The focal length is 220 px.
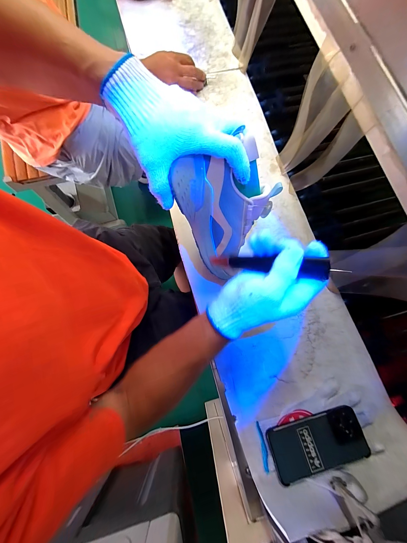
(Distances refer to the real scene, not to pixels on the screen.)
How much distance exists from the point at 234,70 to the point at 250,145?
1.763ft

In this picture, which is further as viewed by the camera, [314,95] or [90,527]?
[90,527]

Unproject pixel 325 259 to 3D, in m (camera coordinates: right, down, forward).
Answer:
(0.144, -0.014, 0.256)

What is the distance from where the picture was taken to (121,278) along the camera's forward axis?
445 millimetres

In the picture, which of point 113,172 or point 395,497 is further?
point 113,172

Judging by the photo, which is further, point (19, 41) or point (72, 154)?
point (72, 154)

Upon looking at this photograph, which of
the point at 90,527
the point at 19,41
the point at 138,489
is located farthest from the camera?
the point at 138,489

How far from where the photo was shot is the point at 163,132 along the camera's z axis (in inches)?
9.46

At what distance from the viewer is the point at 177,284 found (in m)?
0.773

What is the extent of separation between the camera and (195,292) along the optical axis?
1.509 ft

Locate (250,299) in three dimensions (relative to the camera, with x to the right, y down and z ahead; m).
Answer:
(0.057, 0.033, 0.258)

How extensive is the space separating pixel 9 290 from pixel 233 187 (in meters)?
0.283

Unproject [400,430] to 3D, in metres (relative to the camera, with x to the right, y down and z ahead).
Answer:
(0.360, 0.290, 0.395)

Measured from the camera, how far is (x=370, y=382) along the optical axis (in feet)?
1.381

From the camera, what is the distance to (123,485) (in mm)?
763

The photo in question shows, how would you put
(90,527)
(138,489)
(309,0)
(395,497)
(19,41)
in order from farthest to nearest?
(138,489) → (90,527) → (309,0) → (395,497) → (19,41)

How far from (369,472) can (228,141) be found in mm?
557

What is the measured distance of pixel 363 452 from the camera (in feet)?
1.226

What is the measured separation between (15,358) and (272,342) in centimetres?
40.0

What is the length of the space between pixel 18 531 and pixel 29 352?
13.4cm

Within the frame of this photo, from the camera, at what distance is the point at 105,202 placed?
1.117 meters

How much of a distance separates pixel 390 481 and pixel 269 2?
0.954 m

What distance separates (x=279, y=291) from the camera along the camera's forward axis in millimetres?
250
